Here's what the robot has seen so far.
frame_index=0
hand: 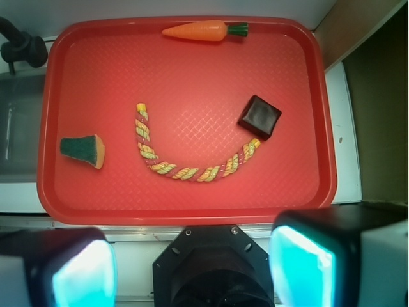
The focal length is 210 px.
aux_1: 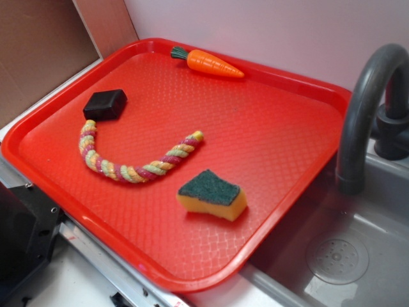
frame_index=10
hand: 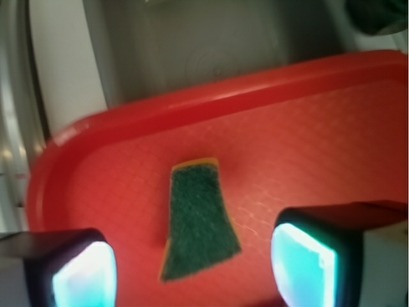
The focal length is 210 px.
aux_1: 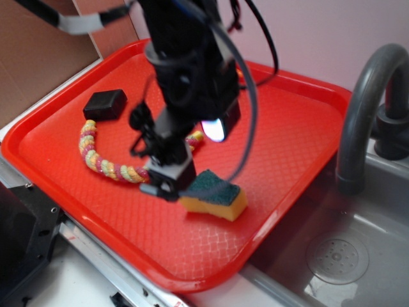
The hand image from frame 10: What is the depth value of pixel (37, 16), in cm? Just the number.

14.2

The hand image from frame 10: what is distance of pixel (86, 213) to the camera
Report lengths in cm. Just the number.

13.5

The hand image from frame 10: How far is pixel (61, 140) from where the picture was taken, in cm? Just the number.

12.1

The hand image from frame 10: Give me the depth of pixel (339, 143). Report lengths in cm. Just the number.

13.0

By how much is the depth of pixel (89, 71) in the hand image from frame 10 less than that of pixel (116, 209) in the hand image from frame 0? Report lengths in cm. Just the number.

14.1

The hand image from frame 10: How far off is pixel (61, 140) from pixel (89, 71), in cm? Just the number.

5.3

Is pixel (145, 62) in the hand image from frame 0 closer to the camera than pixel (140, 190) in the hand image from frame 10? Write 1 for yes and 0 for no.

0

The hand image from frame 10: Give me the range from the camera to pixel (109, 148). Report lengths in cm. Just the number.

13.4

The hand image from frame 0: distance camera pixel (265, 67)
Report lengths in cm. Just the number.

30.2

